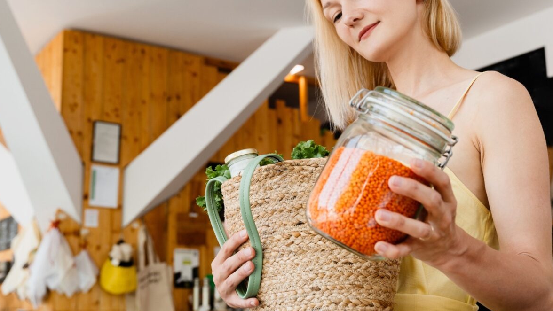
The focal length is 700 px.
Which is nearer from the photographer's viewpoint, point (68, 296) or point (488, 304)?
point (488, 304)

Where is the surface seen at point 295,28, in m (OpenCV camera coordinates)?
(0.12, -0.85, 4.74)

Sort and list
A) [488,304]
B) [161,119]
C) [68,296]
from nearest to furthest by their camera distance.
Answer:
[488,304]
[68,296]
[161,119]

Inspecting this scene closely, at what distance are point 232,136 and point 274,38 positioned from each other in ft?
3.33

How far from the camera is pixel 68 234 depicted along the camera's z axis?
4.55 m

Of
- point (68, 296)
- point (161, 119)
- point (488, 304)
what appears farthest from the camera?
point (161, 119)

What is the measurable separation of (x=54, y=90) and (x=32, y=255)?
1.22 metres

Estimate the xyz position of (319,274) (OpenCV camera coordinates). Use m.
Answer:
(0.05, 0.15, 0.89)

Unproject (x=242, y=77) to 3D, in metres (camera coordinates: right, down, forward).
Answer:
(-0.23, -0.52, 4.67)

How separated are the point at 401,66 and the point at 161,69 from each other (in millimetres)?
4272

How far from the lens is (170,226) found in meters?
5.10

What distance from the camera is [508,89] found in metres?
1.00

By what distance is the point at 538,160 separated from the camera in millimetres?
946

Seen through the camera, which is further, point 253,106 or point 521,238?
point 253,106

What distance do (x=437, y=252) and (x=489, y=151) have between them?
11.8 inches

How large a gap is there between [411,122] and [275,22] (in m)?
4.14

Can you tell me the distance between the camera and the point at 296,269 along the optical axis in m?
0.91

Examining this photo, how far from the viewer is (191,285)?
510 cm

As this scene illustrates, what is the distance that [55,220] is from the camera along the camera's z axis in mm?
4379

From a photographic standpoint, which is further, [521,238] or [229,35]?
[229,35]

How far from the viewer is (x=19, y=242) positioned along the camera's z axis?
15.0ft

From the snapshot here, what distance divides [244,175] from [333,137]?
5.08 m

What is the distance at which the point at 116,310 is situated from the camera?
15.3ft
